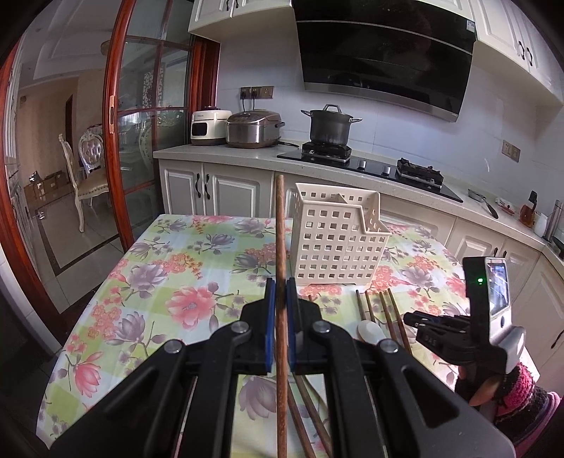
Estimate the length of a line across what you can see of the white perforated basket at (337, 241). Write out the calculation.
Actual span: about 16.3 cm
Edge pixels: (337, 283), (344, 187)
Span in the image = sqrt((344 - 337)^2 + (283 - 187)^2) = 96 px
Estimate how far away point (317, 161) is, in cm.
84.5
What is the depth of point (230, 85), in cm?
131.4
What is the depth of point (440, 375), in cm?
18.8
